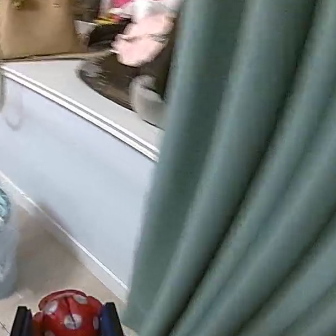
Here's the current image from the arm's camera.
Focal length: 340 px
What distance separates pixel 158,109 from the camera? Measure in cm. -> Maybe 62.6 cm.
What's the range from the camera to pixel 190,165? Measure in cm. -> 47.3 cm or so.
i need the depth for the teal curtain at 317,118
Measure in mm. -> Close to 298 mm.
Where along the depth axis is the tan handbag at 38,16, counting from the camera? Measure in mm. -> About 799 mm.
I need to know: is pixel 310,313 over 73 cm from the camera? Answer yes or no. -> no
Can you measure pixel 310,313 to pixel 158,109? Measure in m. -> The distance is about 0.426 m.
